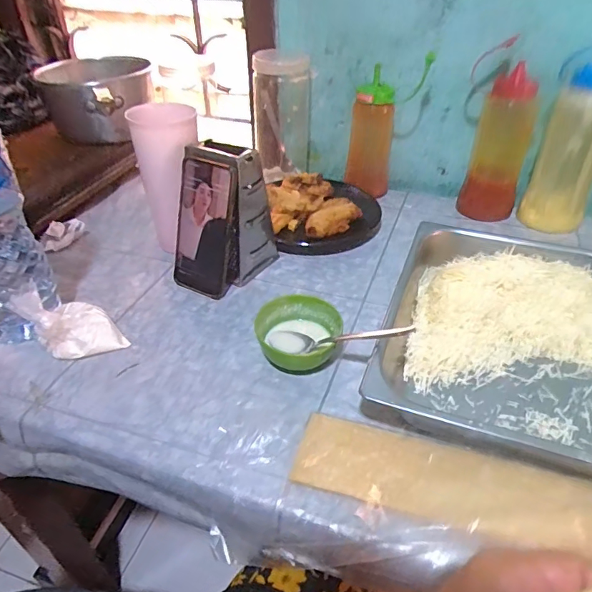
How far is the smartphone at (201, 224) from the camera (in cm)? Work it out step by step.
Opposite edges: (214, 163), (203, 294)
Real size across the line of sight: about 16.6 cm
Apparent size = sqrt((214 - 203)^2 + (294 - 163)^2) = 131 px
Focal length: about 470 px
Distance = focal length * real size / apparent size = 470 * 16.6 / 131 = 59.6 cm
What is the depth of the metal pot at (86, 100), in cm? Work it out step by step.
Opposite edges: (33, 78), (151, 78)
Real size across the line of sight: about 20.2 cm
Apparent size = 151 - 33 = 118 px
Distance = focal length * real size / apparent size = 470 * 20.2 / 118 = 80.5 cm
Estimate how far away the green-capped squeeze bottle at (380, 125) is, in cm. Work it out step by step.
Opposite edges: (429, 52), (376, 198)
Real size across the line of sight: about 25.8 cm
Apparent size = sqrt((429 - 376)^2 + (198 - 52)^2) = 155 px
Distance = focal length * real size / apparent size = 470 * 25.8 / 155 = 78.2 cm
